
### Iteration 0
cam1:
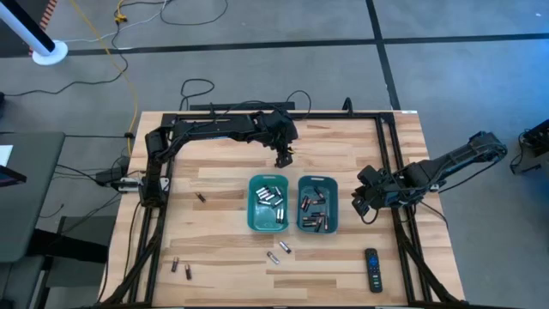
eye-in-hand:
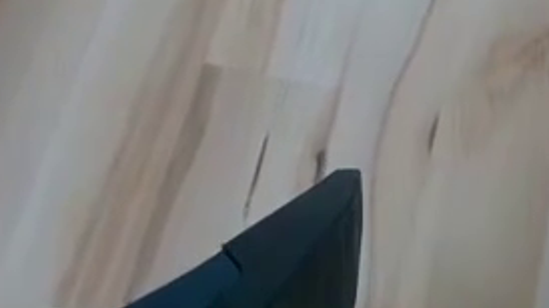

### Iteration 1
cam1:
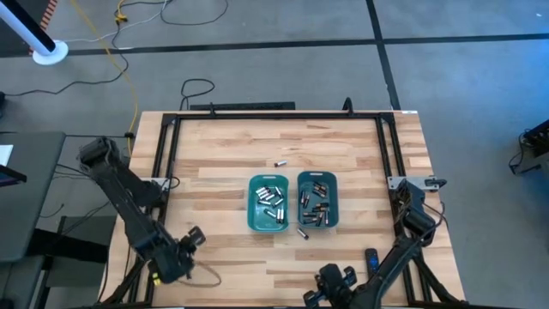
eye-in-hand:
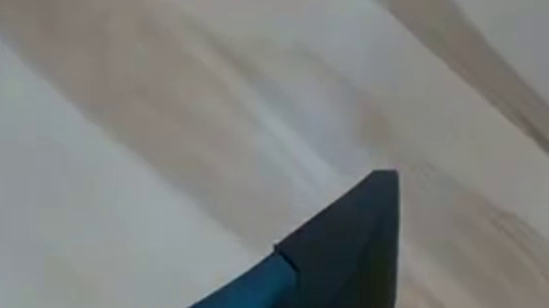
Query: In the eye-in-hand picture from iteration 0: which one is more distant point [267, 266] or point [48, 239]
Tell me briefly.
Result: Out of point [267, 266] and point [48, 239], the one further from the camera is point [48, 239].
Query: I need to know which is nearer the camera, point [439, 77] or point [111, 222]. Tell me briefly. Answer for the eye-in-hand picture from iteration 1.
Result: In the comparison between point [439, 77] and point [111, 222], the closer to the camera is point [439, 77].
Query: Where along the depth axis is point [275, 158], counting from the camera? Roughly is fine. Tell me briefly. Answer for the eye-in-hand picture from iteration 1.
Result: Point [275, 158] lies at roughly 214 mm from the camera.
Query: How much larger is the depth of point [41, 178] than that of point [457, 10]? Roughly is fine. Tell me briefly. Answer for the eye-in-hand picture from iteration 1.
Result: From the camera, point [41, 178] is more distant than point [457, 10] by 51 mm.
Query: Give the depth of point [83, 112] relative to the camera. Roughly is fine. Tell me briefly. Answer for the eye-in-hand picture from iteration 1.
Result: The camera is separated from point [83, 112] by 230 mm.
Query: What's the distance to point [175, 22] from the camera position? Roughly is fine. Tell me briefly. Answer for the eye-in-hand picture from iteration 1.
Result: Point [175, 22] lies at roughly 215 mm from the camera.
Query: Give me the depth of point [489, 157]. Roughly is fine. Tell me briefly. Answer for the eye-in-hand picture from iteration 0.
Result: Measured from the camera, point [489, 157] is 216 mm away.
